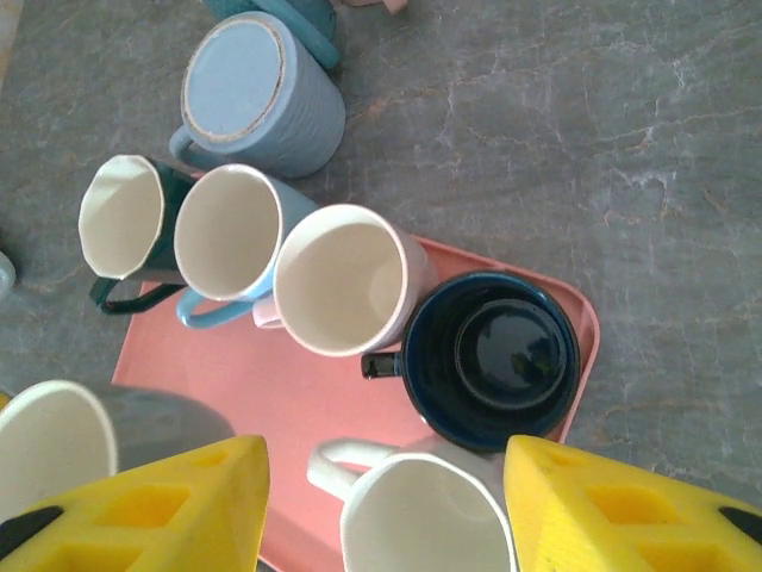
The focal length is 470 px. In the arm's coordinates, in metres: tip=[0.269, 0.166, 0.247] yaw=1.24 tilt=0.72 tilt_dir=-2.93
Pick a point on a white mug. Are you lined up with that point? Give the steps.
White mug: pixel (423, 524)
Spot straight below the gripper: (531, 383)
Error right in the picture ~ -0.053 m
Error up in the picture ~ -0.073 m
Picture right, in the arm's axes = (cos(yaw), sin(yaw)) = (cos(1.24), sin(1.24)) = (0.325, 0.946)
Picture up, in the arm's axes = (-sin(yaw), cos(yaw)) = (-0.946, 0.325)
Move = error right * picture right + error up * picture up = -0.053 * (0.325, 0.946) + (-0.073) * (-0.946, 0.325) = (0.052, -0.074) m
Goal = tip + move = (0.269, 0.166) + (0.052, -0.074) = (0.321, 0.092) m
Distance to move = sqrt(0.052**2 + (-0.074)**2) = 0.090 m
Lined up (within 0.02 m)? 0.090 >= 0.02, so no
